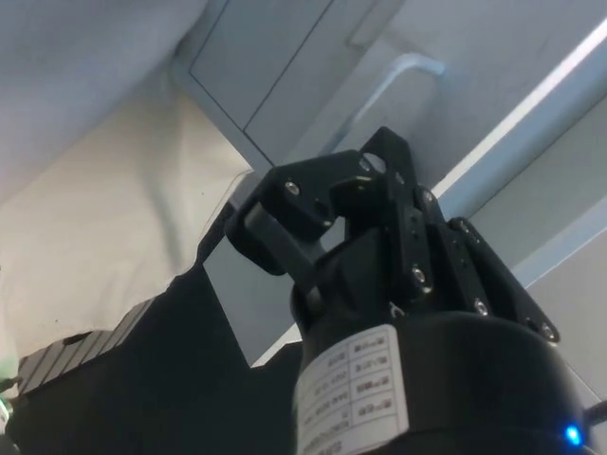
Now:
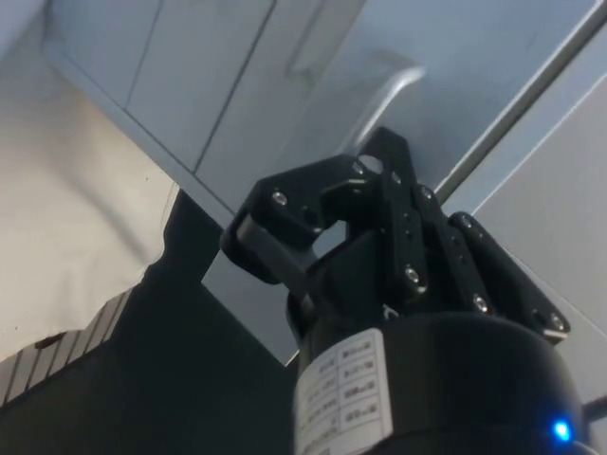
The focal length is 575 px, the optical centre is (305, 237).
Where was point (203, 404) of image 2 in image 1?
[207, 418]
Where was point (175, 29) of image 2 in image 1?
[310, 68]
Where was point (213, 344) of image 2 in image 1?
[221, 360]
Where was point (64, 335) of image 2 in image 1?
[89, 334]
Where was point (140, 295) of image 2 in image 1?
[158, 307]
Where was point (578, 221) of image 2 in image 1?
[576, 280]
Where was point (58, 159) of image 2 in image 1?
[146, 166]
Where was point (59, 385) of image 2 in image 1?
[70, 384]
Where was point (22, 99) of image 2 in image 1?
[139, 108]
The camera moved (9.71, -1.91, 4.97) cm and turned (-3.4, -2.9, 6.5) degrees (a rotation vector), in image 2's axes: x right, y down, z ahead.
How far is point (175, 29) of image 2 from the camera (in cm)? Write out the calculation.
Match in image 1: (310, 68)
Lens distortion: small
Without the rotation = (310, 68) rotated by (3.4, 2.9, -6.5) degrees = (318, 29)
Shift in x = 318 - 175 = 143 px
Pixels from centre = 318 - 305 = 13 px
Depth = (focal length · move right - pixels from centre · move ahead) / shift = (575 · 9.71 - 13 · 4.97) / 143 = (5583.25 - 64.61) / 143 = 5518.64 / 143 = 38.6 cm
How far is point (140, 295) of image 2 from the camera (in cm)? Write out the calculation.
Match in image 1: (158, 307)
Lens distortion: small
Without the rotation = (158, 307) rotated by (3.4, 2.9, -6.5) degrees = (196, 286)
Shift in x = 196 - 140 = 56 px
Pixels from centre = 196 - 305 = -109 px
Depth = (focal length · move right - pixels from centre · move ahead) / shift = (575 · 9.71 - (-109) · 4.97) / 56 = (5583.25 - (-541.73)) / 56 = 6124.98 / 56 = 109.4 cm
